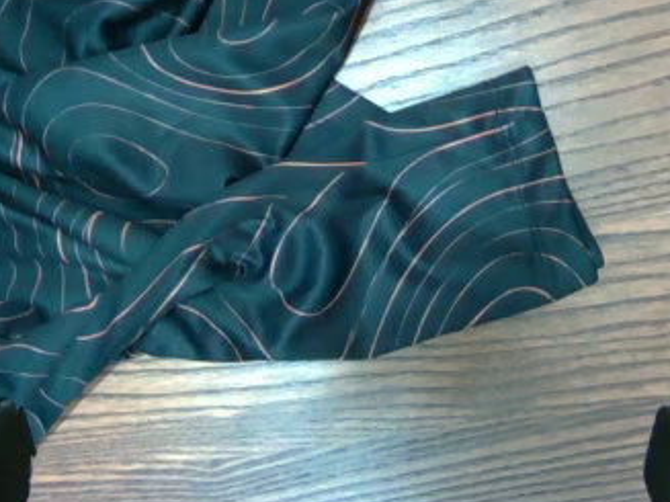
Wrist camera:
> How far forward must the end effector still travel before its fingertips draw even with the fabric at (31,183)?
Something like 20.1 centimetres.
> how far sideways is the fabric at (31,183) from the tool tip
My estimate is 13.9 centimetres left.
